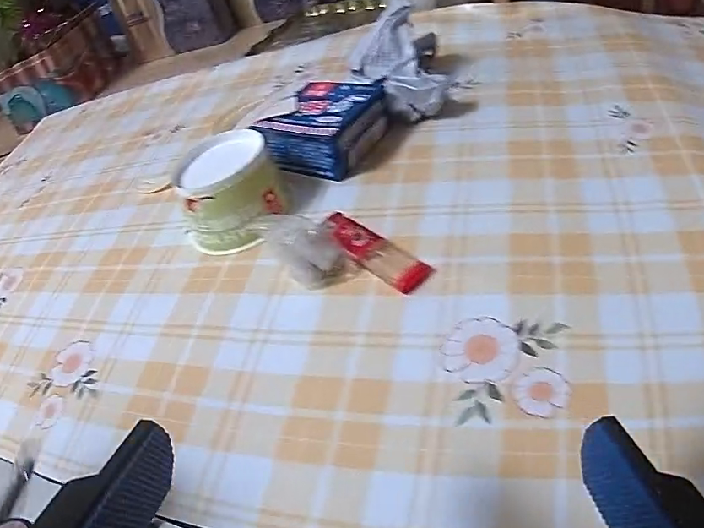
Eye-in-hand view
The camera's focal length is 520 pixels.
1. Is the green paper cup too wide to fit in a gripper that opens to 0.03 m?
yes
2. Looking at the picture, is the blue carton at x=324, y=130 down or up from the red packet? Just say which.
up
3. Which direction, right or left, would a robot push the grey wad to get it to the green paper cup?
left
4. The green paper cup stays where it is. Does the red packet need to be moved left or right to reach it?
left
